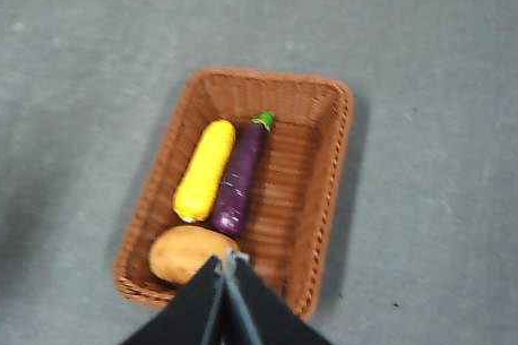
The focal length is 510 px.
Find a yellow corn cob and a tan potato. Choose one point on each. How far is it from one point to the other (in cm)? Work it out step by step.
Yellow corn cob: at (205, 171), depth ≈ 53.5 cm
Tan potato: at (190, 252), depth ≈ 47.8 cm
Offset across the image ≈ 7.7 cm
Depth offset = 53.5 - 47.8 = 5.7 cm
Total distance = sqrt(offset across the image^2 + depth offset^2) = sqrt(7.7^2 + 5.7^2) = 9.6 cm
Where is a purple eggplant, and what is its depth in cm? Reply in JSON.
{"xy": [241, 180], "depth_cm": 52.8}
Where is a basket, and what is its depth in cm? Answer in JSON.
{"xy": [312, 171], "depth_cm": 56.8}
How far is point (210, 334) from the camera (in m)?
0.096
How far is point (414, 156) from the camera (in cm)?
57.9
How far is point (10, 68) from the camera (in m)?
0.718
